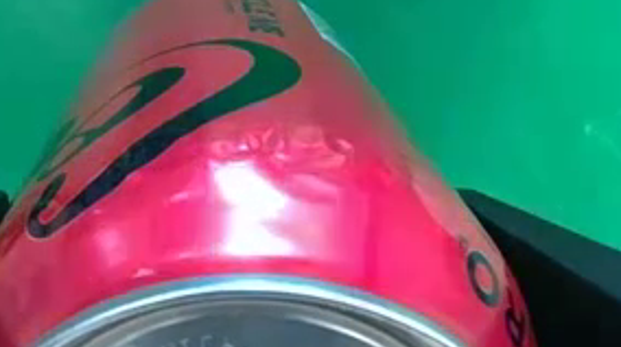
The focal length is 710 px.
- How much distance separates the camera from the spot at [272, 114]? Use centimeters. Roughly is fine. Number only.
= 9
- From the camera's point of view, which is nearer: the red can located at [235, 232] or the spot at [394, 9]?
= red can located at [235, 232]
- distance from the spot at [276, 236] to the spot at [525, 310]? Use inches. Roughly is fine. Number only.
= 1
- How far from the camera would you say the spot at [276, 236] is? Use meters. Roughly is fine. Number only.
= 0.08
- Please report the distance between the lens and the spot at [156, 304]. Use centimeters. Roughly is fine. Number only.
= 8
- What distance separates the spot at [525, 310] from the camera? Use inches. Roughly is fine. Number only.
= 3
